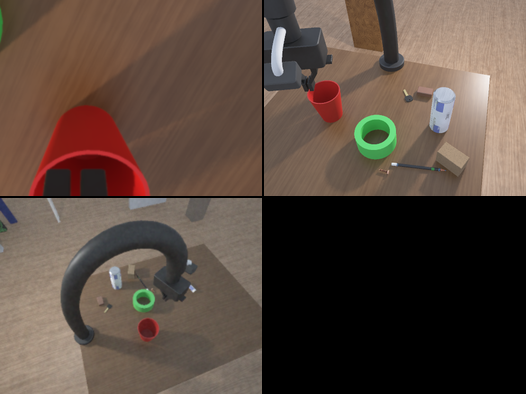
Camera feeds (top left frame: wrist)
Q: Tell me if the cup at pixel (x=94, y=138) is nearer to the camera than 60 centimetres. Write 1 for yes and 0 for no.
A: 1
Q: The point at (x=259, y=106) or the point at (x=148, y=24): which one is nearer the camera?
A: The point at (x=148, y=24).
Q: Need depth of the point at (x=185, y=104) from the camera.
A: 34.7 centimetres.
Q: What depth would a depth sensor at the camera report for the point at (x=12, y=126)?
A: 33.0 centimetres.
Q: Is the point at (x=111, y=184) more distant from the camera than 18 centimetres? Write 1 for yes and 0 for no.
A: 1
